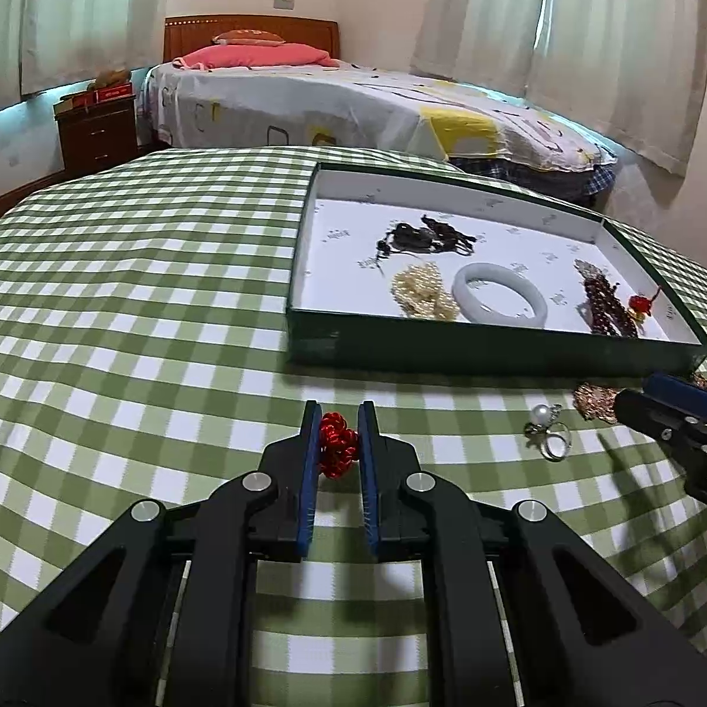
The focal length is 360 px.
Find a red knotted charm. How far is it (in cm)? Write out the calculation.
Position in the image: (336, 451)
Opposite edges: (338, 412), (338, 479)
Apparent size = 479 - 412 = 67 px
Real size: about 2.3 cm
Depth = focal length * real size / apparent size = 360 * 2.3 / 67 = 12.4 cm
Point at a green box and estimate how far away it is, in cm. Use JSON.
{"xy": [486, 350], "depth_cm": 16.4}
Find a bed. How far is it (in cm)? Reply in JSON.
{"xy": [369, 105], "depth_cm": 54.9}
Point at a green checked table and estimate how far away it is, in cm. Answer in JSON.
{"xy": [105, 309], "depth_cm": 18.6}
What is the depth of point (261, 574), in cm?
10.1
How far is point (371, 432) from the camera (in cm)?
10.0
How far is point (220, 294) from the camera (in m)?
0.21
